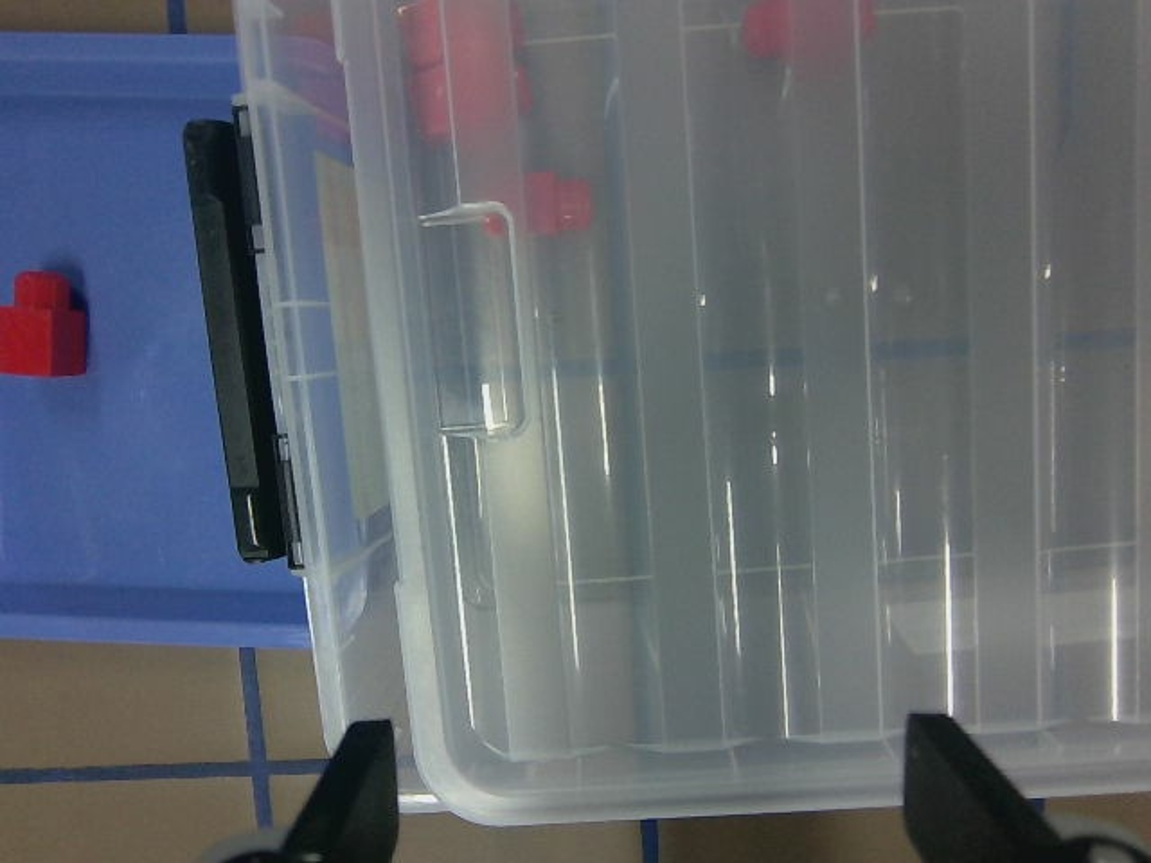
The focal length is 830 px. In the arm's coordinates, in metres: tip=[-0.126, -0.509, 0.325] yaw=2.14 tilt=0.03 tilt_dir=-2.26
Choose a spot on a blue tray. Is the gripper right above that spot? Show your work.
Blue tray: at (117, 540)
Spot straight below the gripper: (611, 484)
Gap right in the picture ≈ -0.294 m
Gap up in the picture ≈ -0.028 m
Picture right, in the arm's axes = (cos(yaw), sin(yaw)) = (cos(2.14), sin(2.14)) = (-0.539, 0.842)
Picture up, in the arm's axes = (-sin(yaw), cos(yaw)) = (-0.842, -0.539)
Move = gap right · picture right + gap up · picture up = -0.294 · (-0.539, 0.842) + (-0.028) · (-0.842, -0.539) = (0.182, -0.232) m
New position = tip + move = (-0.126, -0.509) + (0.182, -0.232) = (0.056, -0.741) m
Distance to move = √(0.182² + (-0.232)²) = 0.295 m
Lined up (within 0.02 m)? 0.295 ≥ 0.02, so no
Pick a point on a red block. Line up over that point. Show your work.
Red block: at (42, 328)
Spot straight below the gripper: (611, 484)
Gap right in the picture ≈ -0.306 m
Gap up in the picture ≈ 0.097 m
Picture right, in the arm's axes = (cos(yaw), sin(yaw)) = (cos(2.14), sin(2.14)) = (-0.539, 0.842)
Picture up, in the arm's axes = (-sin(yaw), cos(yaw)) = (-0.842, -0.539)
Move = gap right · picture right + gap up · picture up = -0.306 · (-0.539, 0.842) + 0.097 · (-0.842, -0.539) = (0.083, -0.310) m
New position = tip + move = (-0.126, -0.509) + (0.083, -0.310) = (-0.043, -0.819) m
Distance to move = √(0.083² + (-0.310)²) = 0.321 m
Already lined up (within 0.02 m)? 0.321 ≥ 0.02, so no
